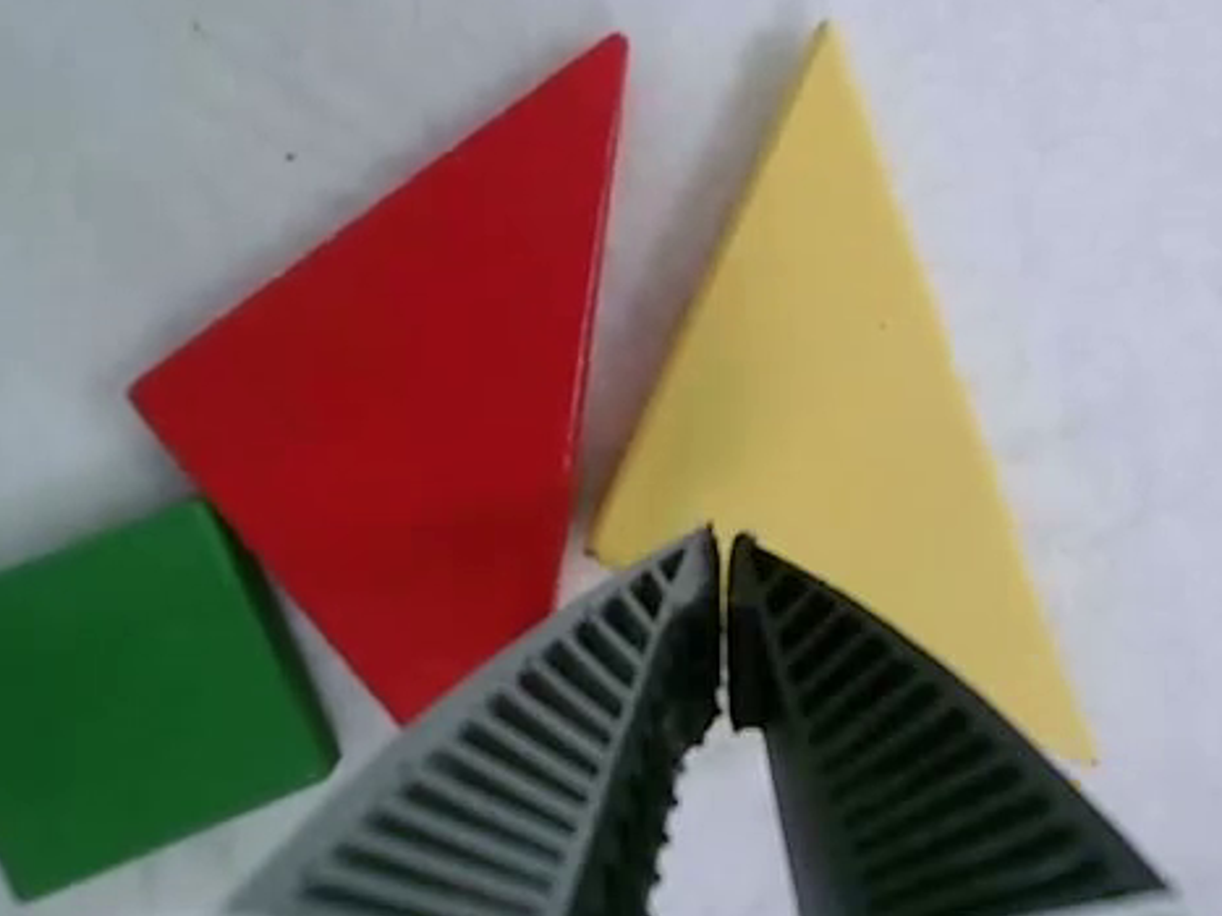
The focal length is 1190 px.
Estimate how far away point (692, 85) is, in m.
0.134
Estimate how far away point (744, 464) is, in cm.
13.0
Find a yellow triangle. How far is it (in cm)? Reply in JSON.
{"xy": [828, 440], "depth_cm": 13.1}
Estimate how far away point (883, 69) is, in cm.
13.6
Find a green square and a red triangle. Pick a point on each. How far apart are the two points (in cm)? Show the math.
Green square: pixel (105, 689), depth: about 12.2 cm
Red triangle: pixel (409, 430), depth: about 12.7 cm
Offset in the image plane: about 3.9 cm
Depth offset = 12.7 - 12.2 = 0.5 cm
Straight-line distance = sqrt(offset in the image plane^2 + depth offset^2) = sqrt(3.9^2 + 0.5^2) = 3.9 cm
